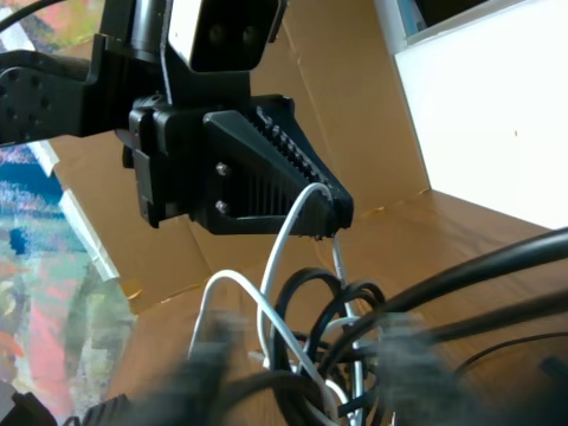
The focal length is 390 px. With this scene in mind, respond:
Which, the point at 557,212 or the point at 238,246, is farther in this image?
the point at 238,246

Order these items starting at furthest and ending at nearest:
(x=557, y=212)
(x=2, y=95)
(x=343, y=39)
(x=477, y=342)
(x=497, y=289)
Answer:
(x=343, y=39) > (x=557, y=212) > (x=497, y=289) > (x=477, y=342) > (x=2, y=95)

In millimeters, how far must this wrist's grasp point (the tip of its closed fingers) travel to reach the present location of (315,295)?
632

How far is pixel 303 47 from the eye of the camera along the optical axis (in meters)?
0.867

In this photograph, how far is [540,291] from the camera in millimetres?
496

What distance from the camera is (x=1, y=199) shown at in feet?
2.866

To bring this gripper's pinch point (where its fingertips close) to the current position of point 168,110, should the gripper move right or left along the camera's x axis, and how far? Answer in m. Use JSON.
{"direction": "left", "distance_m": 0.060}

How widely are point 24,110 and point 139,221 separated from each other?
27.66 inches

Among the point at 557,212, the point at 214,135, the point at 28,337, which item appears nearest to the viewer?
the point at 214,135

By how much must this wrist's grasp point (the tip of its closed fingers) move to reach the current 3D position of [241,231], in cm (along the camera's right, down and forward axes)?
(-2.5, -2.5, 10.5)

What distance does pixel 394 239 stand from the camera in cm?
80.3

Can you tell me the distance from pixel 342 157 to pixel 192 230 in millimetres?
406

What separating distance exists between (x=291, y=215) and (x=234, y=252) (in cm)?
81.2

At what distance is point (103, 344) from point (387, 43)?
39.87 inches

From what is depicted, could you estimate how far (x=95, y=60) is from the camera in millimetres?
246

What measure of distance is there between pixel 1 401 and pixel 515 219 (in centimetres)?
78.4

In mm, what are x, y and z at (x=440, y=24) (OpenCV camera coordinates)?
(305, -367, 726)

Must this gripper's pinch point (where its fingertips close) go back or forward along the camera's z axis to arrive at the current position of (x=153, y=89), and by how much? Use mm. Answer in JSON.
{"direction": "forward", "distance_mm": 172}

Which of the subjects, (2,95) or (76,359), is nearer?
(2,95)

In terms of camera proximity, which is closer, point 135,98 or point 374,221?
point 135,98

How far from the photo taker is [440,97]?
78.5cm

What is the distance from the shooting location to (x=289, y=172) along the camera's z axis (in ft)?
0.570

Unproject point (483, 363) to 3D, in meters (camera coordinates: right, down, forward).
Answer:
(0.224, 0.170, 0.420)

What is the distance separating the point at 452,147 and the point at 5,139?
79.3cm

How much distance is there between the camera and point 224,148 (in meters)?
0.187

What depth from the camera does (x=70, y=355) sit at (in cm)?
97.3

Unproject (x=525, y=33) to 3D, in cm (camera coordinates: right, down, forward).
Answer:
(33.9, -25.1, 51.7)
